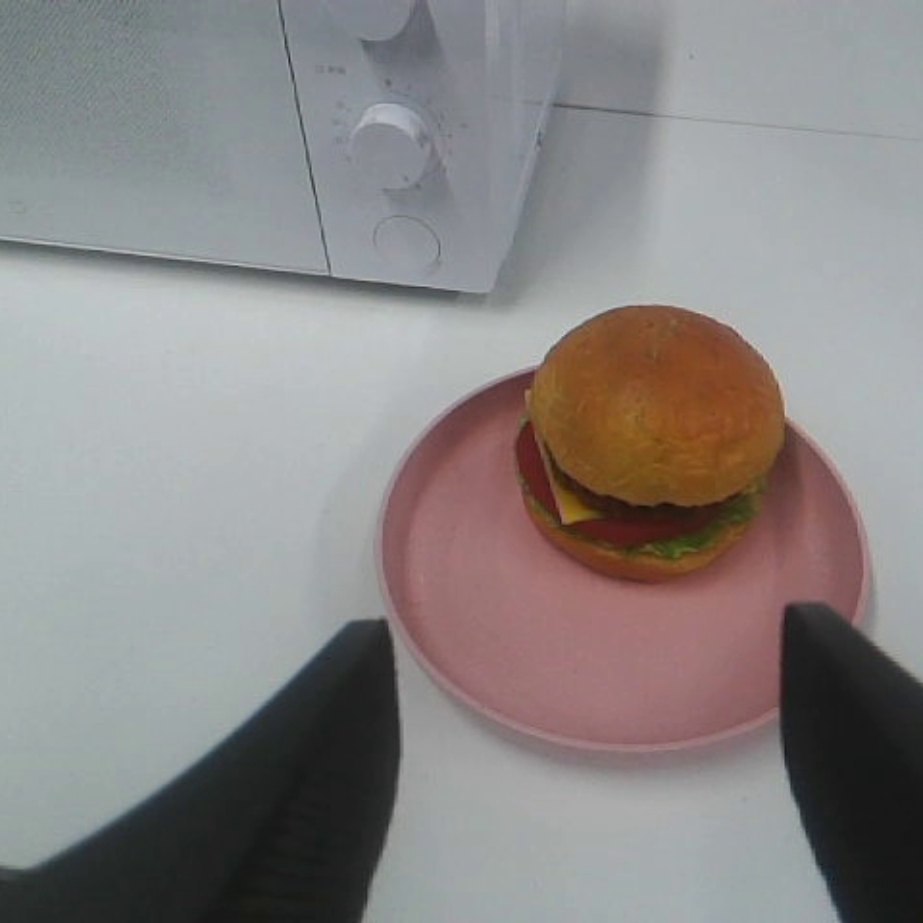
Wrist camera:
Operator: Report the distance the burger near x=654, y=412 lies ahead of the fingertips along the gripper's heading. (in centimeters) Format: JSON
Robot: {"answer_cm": 24.4}
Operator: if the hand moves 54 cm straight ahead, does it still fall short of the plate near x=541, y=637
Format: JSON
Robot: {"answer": false}
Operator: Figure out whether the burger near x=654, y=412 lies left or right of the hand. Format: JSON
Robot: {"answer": "right"}
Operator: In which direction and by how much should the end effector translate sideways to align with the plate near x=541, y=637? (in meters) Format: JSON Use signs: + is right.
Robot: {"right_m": -0.010}
